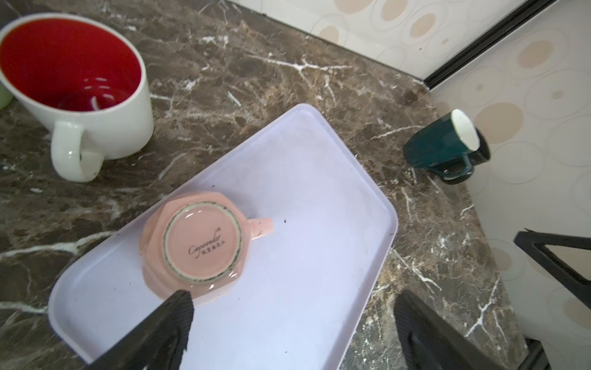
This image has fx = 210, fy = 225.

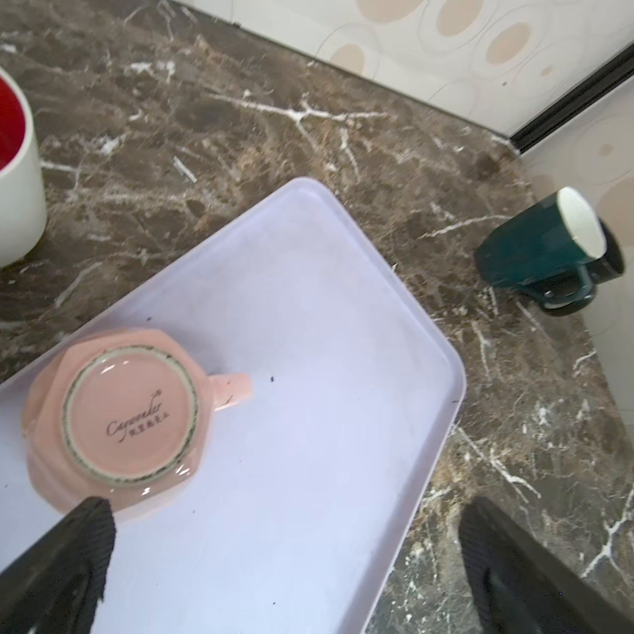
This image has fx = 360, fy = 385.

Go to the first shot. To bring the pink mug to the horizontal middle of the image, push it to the right.
